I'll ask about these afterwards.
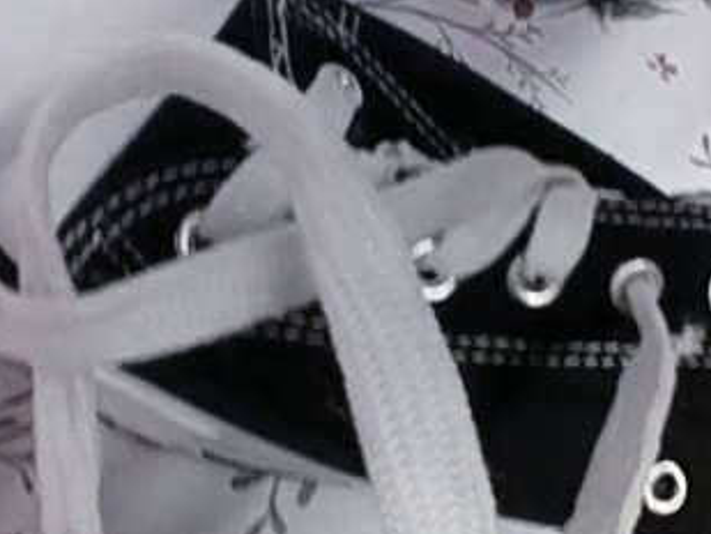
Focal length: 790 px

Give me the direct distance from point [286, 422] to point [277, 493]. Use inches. 1
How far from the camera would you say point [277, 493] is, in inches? 5
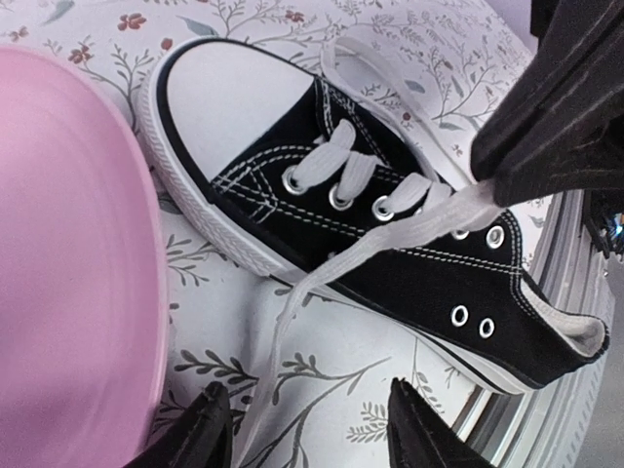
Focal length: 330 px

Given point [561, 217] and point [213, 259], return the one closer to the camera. point [213, 259]
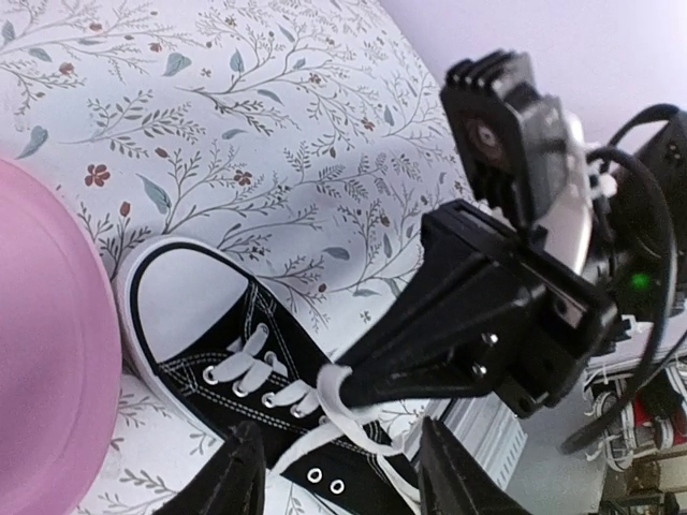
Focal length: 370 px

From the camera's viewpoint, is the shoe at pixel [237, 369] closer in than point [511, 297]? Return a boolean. false
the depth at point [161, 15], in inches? 10
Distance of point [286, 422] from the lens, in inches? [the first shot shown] 4
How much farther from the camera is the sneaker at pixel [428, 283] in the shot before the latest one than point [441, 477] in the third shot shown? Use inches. 2
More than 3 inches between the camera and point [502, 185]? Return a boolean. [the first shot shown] true
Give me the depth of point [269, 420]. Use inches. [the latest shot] 7
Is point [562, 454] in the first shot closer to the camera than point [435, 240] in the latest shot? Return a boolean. true
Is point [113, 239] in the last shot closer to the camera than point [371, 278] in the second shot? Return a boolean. false
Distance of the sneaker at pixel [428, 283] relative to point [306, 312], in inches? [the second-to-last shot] 2
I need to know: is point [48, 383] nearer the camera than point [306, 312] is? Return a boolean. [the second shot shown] true
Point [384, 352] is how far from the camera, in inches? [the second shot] 5
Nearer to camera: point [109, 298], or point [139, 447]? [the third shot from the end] point [109, 298]
